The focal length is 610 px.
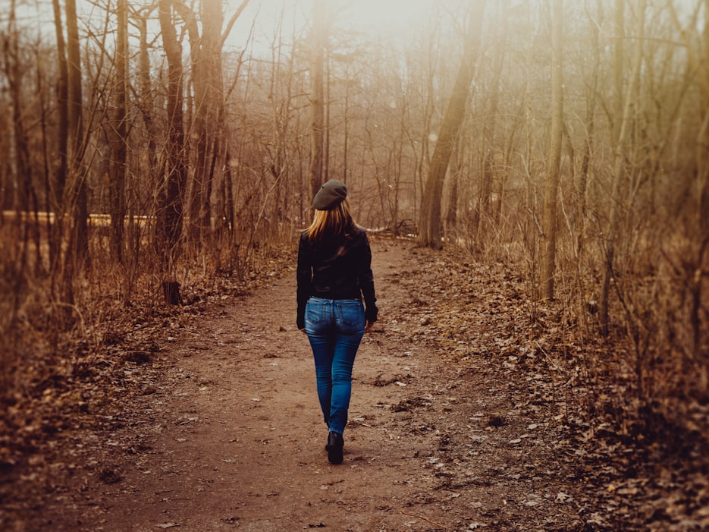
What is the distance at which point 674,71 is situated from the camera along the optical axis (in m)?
3.50

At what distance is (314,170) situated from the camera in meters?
21.2

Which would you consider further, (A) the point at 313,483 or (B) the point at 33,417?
(A) the point at 313,483

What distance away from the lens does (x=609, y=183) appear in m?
5.16

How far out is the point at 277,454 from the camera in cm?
525

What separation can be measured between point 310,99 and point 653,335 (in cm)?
1710

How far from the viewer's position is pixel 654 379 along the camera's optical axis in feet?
11.9

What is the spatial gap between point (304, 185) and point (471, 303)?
67.0ft

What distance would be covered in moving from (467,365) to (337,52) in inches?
883

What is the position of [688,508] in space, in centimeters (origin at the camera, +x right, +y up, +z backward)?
(166, -121, -303)

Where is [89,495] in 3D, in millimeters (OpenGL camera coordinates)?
(-1773, -1534, -4045)

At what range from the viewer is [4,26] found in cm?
314

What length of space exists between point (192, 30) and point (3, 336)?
1076 centimetres

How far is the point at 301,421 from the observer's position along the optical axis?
6.06 metres

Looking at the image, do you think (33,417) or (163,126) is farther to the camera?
(163,126)

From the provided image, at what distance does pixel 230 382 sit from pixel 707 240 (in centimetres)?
546

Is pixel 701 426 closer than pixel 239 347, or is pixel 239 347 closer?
pixel 701 426

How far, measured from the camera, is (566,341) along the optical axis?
6.93 m

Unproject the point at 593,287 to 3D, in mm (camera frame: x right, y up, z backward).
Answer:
(2471, -220, -6294)

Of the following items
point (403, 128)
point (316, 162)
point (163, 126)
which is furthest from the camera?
point (403, 128)

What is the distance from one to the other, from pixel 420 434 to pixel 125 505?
2.69m

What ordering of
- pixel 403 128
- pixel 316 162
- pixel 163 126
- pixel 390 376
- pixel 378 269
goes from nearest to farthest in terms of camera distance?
1. pixel 390 376
2. pixel 163 126
3. pixel 378 269
4. pixel 316 162
5. pixel 403 128

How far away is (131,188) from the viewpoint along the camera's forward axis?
9.30 m
